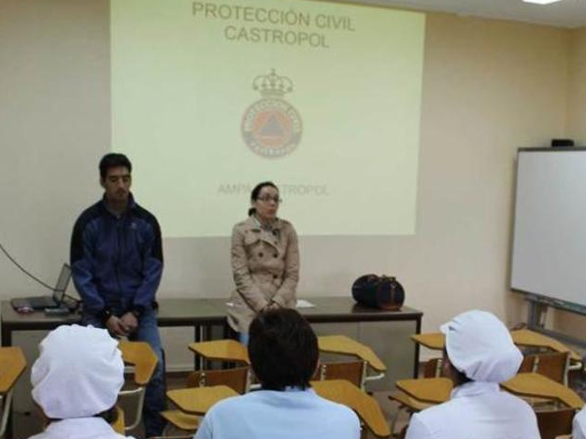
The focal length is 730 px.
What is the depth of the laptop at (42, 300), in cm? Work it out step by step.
Opposite edges: (10, 303), (72, 303)
Physical span ≈ 37.9 cm
Span in pixels = 72 - 10 = 62 px
Depth = focal length · physical span / span in pixels = 730 · 37.9 / 62 = 446.2 cm
